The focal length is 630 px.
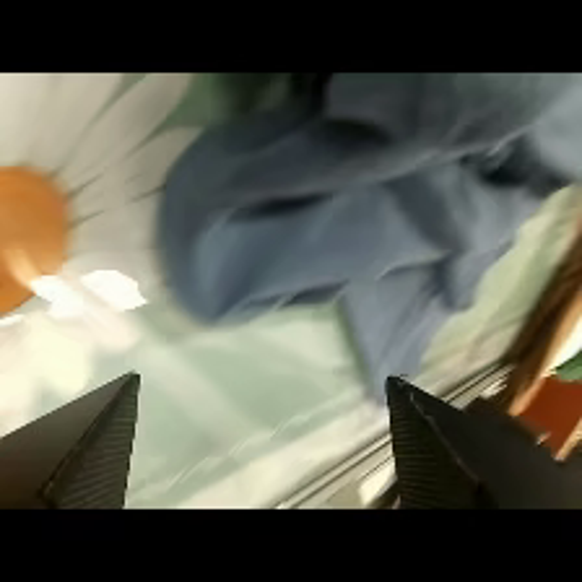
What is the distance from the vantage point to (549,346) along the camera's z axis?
701 mm

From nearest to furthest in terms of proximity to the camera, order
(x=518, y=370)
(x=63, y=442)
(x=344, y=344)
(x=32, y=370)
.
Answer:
1. (x=63, y=442)
2. (x=32, y=370)
3. (x=344, y=344)
4. (x=518, y=370)

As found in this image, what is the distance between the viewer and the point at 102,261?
0.563ft

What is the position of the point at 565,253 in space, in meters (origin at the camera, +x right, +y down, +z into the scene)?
(0.311, -0.051, 0.660)

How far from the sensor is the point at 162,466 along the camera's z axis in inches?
9.90

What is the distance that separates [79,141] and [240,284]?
94 millimetres

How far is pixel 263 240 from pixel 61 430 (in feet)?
0.467

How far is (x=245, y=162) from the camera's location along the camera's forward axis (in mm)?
195

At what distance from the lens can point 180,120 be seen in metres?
0.168

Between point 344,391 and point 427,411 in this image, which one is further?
point 344,391

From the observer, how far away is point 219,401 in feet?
0.856

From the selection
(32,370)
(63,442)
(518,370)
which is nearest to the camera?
(63,442)

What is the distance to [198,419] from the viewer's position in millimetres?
255

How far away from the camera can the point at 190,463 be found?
0.269 m

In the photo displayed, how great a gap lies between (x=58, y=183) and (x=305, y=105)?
8.9 centimetres

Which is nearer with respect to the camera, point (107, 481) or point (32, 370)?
point (107, 481)

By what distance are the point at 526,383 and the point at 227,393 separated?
1.845 feet

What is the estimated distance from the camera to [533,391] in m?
0.742

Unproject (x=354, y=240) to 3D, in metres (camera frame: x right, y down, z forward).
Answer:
(0.037, -0.027, 0.275)

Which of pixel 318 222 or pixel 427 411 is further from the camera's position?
pixel 318 222

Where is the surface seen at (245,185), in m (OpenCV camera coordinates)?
(-0.008, -0.037, 0.198)

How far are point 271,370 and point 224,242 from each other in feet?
0.298

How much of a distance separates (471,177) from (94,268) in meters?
0.232
